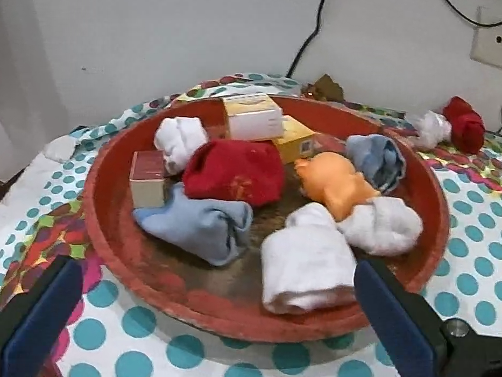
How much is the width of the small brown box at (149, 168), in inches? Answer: About 1.2 inches
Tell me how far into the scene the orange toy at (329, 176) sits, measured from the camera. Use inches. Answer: About 10.7 inches
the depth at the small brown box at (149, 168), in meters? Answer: About 0.291 meters
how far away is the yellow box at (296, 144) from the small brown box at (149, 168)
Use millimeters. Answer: About 156 millimeters
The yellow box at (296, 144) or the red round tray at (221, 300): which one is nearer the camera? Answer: The red round tray
